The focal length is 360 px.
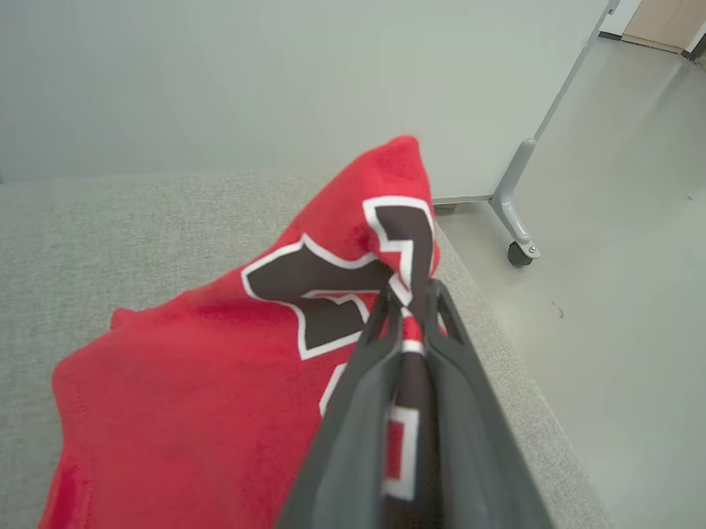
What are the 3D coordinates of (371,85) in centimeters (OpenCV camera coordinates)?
(3.0, -29.5, 59.4)

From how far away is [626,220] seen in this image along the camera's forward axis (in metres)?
0.980

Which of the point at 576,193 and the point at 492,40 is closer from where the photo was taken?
the point at 492,40

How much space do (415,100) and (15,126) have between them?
0.583 metres

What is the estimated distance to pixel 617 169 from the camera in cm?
116.7

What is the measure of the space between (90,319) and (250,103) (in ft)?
1.434

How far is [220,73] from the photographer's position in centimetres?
52.9

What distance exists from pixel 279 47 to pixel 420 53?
21.9 centimetres

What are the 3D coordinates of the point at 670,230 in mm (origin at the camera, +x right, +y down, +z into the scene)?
(974, -105, 990)

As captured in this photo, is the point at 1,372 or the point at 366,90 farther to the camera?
the point at 366,90

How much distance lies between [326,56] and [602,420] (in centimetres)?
73.7

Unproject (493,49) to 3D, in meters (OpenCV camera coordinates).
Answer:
(0.241, -0.371, 0.591)

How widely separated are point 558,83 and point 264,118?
56.9cm

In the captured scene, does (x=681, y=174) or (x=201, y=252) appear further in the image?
(x=681, y=174)

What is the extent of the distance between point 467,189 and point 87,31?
720mm

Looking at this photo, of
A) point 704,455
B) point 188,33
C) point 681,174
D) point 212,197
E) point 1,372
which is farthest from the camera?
point 681,174

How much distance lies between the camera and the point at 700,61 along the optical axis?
2.516 meters

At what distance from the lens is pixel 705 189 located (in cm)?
118.9

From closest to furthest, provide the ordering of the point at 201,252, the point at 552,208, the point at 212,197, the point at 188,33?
the point at 201,252, the point at 212,197, the point at 188,33, the point at 552,208

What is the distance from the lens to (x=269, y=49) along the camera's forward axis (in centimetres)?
52.0

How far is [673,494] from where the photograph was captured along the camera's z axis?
489 mm

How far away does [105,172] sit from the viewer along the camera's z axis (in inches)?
23.61

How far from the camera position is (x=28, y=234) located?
0.274 metres
